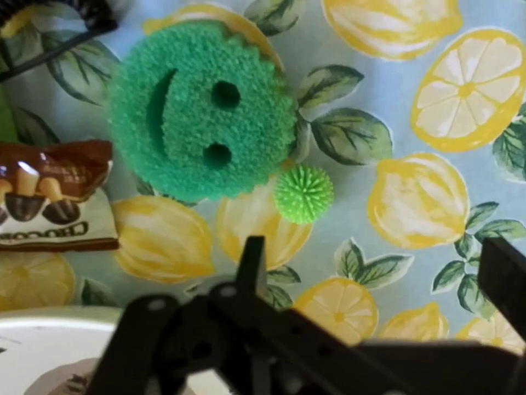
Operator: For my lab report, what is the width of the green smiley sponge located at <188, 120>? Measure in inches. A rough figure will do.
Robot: 4 inches, roughly.
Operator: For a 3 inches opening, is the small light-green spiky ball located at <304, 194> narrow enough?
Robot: yes
